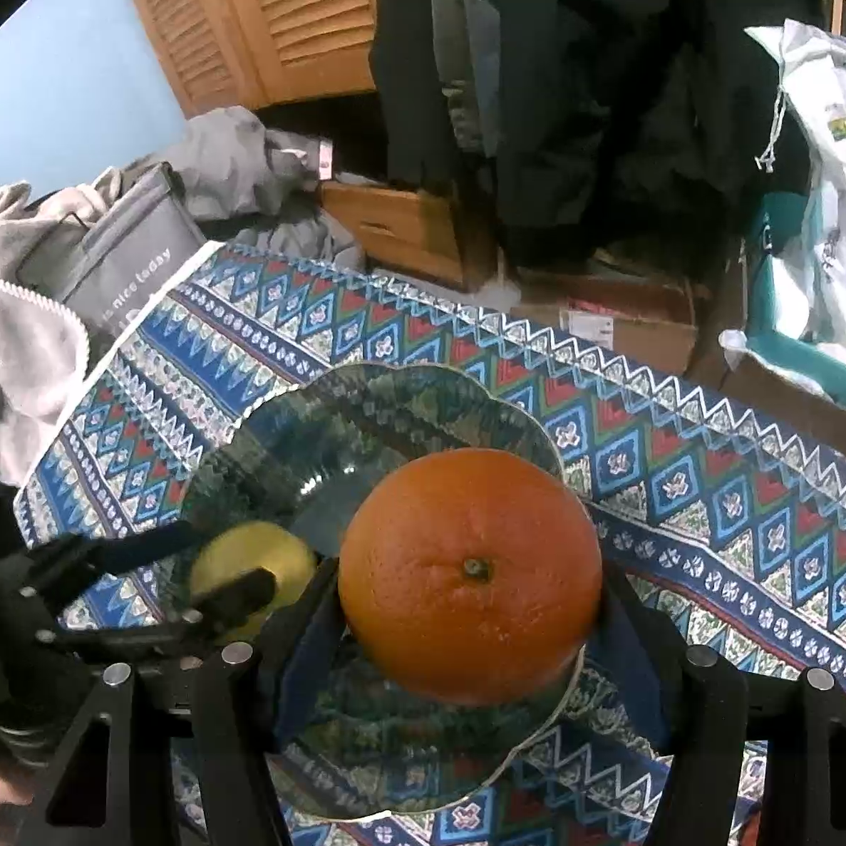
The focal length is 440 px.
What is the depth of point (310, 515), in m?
0.27
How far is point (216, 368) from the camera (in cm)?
33.8
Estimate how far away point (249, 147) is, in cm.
52.9
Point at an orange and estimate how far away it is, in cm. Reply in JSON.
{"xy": [470, 566], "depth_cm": 8.5}
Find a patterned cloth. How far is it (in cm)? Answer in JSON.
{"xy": [779, 556], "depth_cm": 19.4}
